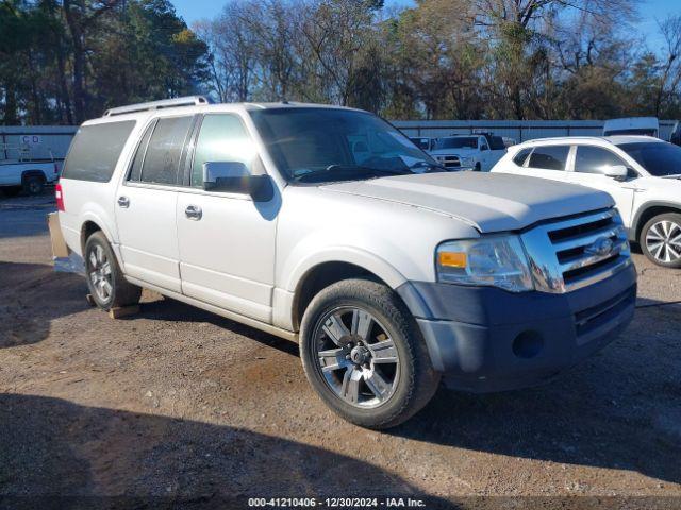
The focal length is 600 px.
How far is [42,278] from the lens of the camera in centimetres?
767

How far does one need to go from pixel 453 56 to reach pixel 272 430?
126 feet

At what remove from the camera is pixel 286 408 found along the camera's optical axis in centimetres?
380

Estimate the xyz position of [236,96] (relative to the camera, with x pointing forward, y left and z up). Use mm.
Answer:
(42469, 7330, 11240)

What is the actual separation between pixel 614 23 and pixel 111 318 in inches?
1516

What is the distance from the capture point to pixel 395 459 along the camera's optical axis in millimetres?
3195

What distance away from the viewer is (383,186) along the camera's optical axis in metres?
3.68

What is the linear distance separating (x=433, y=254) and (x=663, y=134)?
1520 inches

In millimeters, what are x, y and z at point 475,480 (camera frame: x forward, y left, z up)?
(2990, -670, -1125)

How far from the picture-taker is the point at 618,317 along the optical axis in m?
3.48

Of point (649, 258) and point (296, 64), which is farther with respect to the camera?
point (296, 64)

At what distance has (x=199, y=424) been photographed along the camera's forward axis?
362 centimetres

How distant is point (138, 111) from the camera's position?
577cm

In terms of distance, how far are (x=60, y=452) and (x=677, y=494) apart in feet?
10.5

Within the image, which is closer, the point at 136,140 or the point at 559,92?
the point at 136,140

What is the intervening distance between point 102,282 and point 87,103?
3587 centimetres

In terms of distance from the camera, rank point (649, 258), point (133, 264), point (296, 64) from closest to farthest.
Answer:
point (133, 264)
point (649, 258)
point (296, 64)

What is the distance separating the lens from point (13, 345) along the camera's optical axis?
515cm

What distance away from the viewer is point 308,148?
422 centimetres

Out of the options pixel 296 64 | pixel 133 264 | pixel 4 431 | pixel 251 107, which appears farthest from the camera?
pixel 296 64

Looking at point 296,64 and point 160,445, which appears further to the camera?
point 296,64

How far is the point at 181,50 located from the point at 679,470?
45925mm

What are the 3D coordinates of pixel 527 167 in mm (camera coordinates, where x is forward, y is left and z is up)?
(9383, -2915, 1370)
